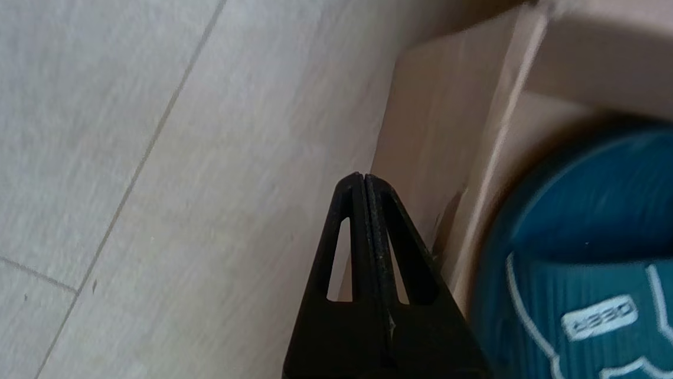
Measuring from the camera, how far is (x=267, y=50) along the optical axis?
0.241 m

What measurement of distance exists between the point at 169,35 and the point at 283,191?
11.6 centimetres

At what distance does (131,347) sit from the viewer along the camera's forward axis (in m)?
0.279

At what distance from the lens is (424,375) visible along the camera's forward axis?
0.067m

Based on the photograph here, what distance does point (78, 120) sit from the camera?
9.22 inches

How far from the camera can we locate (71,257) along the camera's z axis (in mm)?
255

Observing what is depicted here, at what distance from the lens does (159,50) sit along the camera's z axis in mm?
231

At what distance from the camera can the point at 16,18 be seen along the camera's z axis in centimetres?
21.6

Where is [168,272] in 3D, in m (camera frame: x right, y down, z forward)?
(-0.119, 0.059, 0.267)

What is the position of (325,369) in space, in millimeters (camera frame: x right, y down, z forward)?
(-2, 33, 70)

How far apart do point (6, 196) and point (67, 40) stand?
107 mm

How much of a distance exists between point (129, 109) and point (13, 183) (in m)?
0.089

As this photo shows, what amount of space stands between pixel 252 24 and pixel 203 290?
0.182 metres

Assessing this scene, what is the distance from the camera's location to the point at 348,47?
240mm

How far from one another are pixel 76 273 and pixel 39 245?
29 mm

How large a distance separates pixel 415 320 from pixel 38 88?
259 millimetres

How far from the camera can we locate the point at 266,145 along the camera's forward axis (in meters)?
0.248

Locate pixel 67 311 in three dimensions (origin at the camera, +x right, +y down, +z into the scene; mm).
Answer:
(-191, 86, 265)
